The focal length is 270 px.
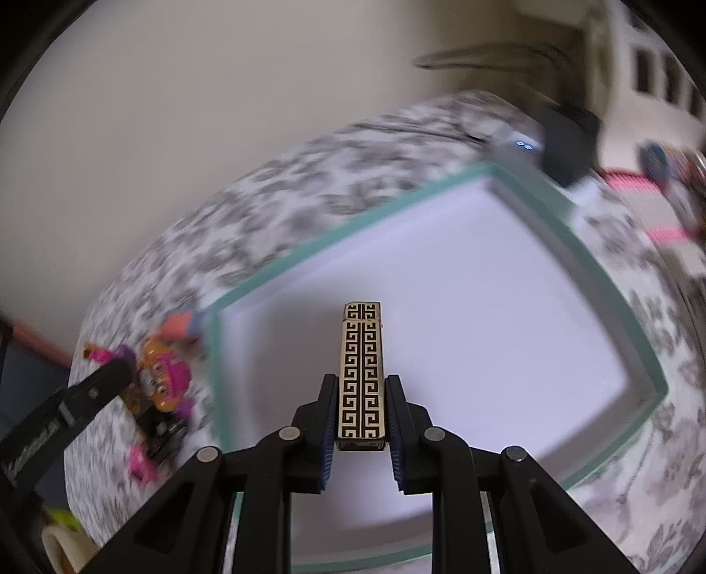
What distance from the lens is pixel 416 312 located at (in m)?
0.19

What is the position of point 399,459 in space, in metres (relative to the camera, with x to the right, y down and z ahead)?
(0.013, 0.045, 0.073)

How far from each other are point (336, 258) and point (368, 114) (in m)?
0.31

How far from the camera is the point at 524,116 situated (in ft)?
0.86

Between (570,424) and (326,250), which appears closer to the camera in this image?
(570,424)

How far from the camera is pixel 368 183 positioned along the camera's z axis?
0.912 ft

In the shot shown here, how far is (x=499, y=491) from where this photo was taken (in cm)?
6.0

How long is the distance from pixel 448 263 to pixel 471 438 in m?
0.13

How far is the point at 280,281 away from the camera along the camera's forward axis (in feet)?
0.79

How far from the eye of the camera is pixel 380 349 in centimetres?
12.6

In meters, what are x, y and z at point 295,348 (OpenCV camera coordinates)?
(-0.050, 0.030, 0.214)

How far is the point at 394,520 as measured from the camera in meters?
0.13

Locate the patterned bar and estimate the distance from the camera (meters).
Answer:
[362,371], 0.116 meters

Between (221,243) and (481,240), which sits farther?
(221,243)

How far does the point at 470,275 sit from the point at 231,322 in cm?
22.4

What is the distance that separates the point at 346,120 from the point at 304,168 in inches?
5.08

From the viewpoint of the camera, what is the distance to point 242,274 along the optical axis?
28.1cm

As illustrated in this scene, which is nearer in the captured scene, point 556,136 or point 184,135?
point 556,136
